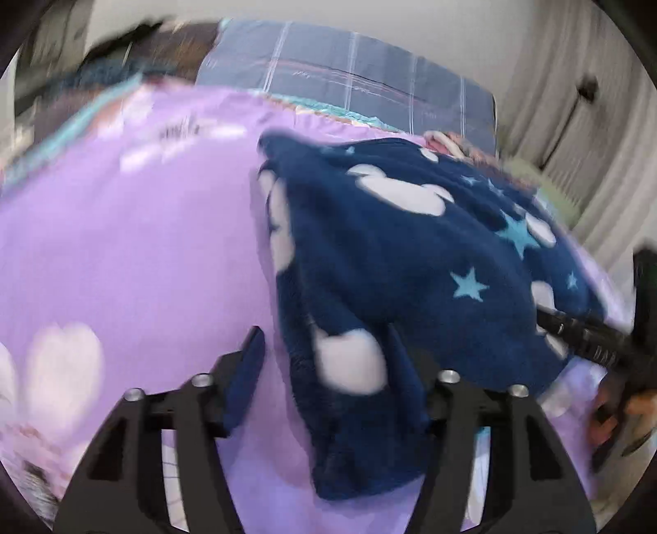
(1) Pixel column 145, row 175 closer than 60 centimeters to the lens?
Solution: Yes
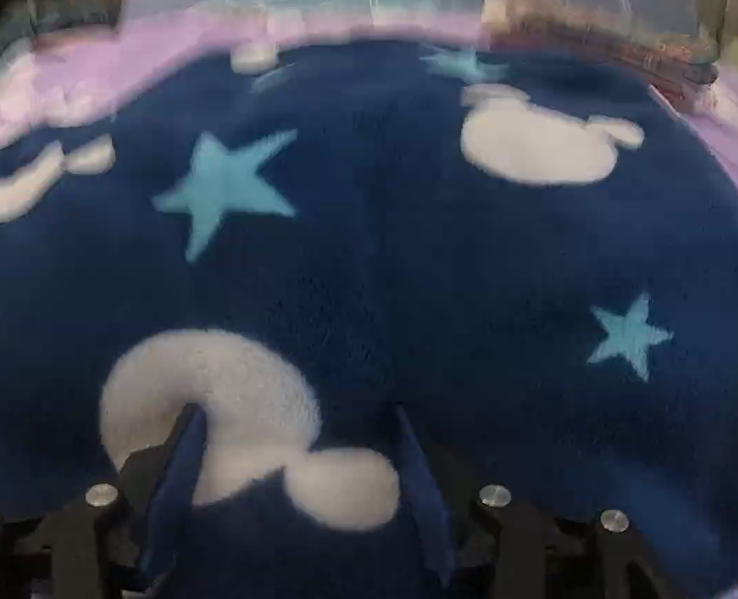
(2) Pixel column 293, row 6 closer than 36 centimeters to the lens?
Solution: No
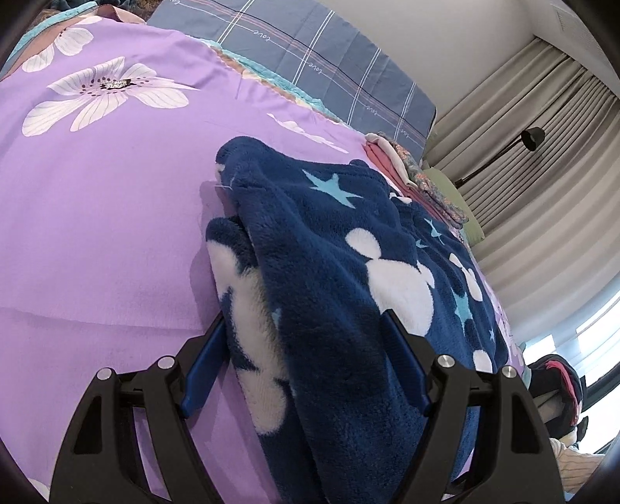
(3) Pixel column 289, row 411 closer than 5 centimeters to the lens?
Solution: No
